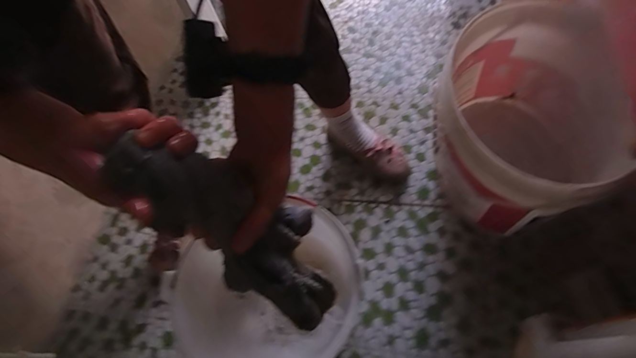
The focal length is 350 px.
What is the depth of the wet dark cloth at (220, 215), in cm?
33.1
